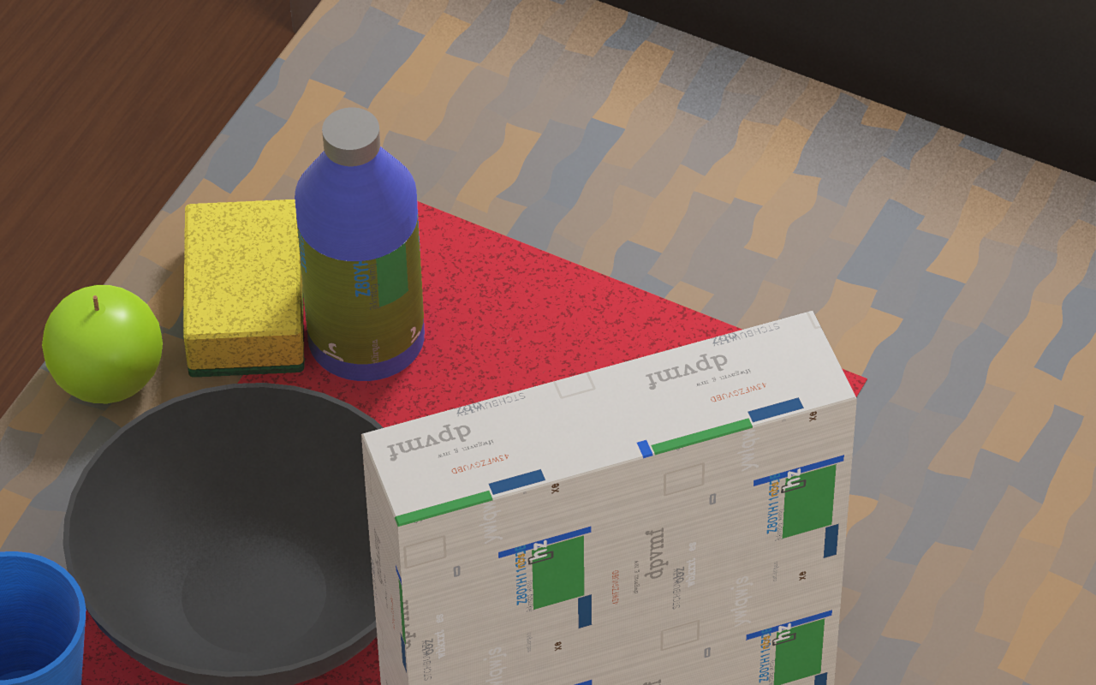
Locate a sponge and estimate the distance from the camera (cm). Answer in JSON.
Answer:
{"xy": [242, 288], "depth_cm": 216.6}

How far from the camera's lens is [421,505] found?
1.761 meters

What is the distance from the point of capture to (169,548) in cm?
209.0

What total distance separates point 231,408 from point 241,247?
0.415ft

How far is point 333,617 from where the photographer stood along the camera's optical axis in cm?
206.3

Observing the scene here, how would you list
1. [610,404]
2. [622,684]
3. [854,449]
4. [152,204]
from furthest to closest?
[152,204], [854,449], [622,684], [610,404]

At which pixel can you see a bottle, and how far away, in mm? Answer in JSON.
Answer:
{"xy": [360, 253], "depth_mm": 2086}

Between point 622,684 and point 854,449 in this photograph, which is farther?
point 854,449

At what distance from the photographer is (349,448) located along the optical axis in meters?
2.088

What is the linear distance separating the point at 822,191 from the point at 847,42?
6.13 inches

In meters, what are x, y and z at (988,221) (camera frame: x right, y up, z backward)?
(0.251, 0.069, -2.240)

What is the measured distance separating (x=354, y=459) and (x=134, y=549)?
0.126 metres

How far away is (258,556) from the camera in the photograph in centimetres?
209.1

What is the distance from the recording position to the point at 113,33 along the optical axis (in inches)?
126.19

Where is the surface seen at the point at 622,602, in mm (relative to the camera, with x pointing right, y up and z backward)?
(35, -123, -1860)

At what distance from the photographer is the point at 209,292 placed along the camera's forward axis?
2.165m

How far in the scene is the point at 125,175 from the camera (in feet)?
10.196

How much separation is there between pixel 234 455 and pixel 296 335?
8.4cm

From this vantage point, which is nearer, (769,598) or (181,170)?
(769,598)
